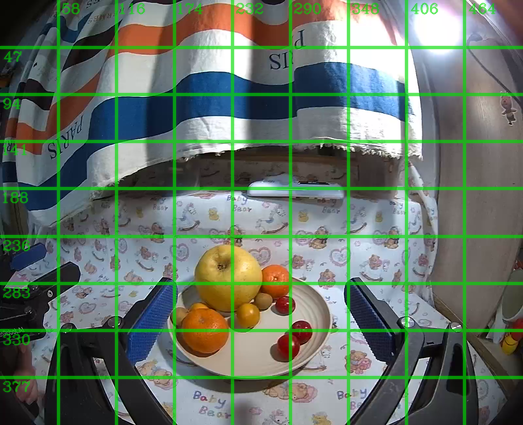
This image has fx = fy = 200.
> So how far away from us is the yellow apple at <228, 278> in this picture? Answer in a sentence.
By my estimate, the yellow apple at <228, 278> is 21.6 cm from the camera.
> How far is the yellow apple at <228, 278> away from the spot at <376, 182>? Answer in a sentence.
As the crow flies, the yellow apple at <228, 278> to the spot at <376, 182> is 27.8 cm.
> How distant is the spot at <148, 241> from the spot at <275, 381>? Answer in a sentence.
Measured in 3D, the distance from the spot at <275, 381> to the spot at <148, 241> is 28.8 cm.
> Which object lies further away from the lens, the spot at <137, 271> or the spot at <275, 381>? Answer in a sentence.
Given the spot at <137, 271> and the spot at <275, 381>, the farther one from the lens is the spot at <137, 271>.
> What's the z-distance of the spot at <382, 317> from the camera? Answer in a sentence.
The camera sees the spot at <382, 317> at a depth of 6.5 cm.
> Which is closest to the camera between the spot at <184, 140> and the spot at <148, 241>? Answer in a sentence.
Depth-wise, of the spot at <184, 140> and the spot at <148, 241>, the nearer is the spot at <184, 140>.
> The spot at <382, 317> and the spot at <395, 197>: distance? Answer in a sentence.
The segment joining the spot at <382, 317> and the spot at <395, 197> has a length of 33.2 cm.
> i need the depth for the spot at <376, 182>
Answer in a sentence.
The spot at <376, 182> appears at a camera distance of 29.8 cm.
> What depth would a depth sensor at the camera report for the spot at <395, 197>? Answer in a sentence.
The camera is separated from the spot at <395, 197> by 31.6 cm.
